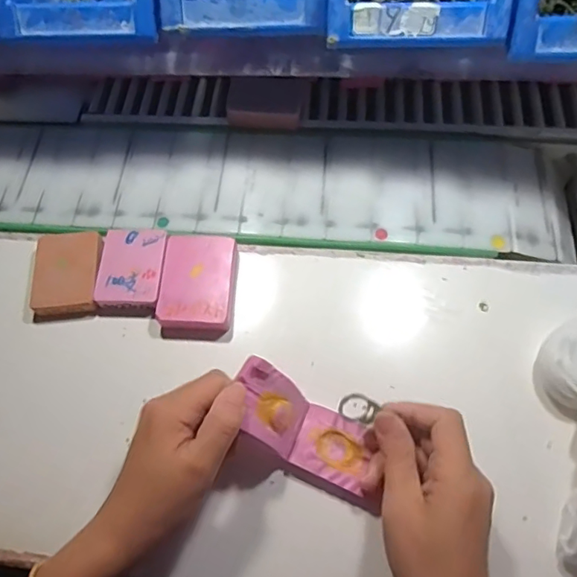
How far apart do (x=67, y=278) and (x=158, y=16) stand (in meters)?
0.220

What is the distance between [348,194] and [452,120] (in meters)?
0.137

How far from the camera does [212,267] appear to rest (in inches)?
16.70

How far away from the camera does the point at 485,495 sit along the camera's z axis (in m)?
0.319

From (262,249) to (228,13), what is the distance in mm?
187

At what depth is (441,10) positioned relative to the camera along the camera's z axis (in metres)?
0.356

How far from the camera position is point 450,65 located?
396 millimetres

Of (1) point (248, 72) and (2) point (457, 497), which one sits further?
(1) point (248, 72)

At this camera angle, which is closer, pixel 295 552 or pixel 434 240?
pixel 295 552

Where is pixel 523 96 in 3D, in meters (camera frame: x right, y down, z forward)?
(0.227, -0.188, 0.513)

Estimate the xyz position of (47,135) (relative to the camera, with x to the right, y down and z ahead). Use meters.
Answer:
(-0.247, -0.157, 0.515)

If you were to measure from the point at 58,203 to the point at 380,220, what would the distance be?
0.955 ft

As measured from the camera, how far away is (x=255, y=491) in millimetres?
378

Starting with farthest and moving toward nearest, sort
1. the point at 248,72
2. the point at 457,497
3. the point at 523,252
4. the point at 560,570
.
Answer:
the point at 523,252
the point at 248,72
the point at 560,570
the point at 457,497

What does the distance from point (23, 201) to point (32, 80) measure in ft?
0.552

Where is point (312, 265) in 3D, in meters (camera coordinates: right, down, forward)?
(0.040, -0.043, 0.926)

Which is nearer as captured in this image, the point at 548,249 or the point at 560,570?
the point at 560,570

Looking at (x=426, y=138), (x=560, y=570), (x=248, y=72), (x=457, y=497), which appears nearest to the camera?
(x=457, y=497)

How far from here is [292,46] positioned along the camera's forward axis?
0.407 meters

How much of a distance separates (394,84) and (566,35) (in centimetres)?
19.2

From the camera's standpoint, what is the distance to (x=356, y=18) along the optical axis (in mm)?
359

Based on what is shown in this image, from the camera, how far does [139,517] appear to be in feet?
0.998

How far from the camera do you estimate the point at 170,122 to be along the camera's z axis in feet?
1.686
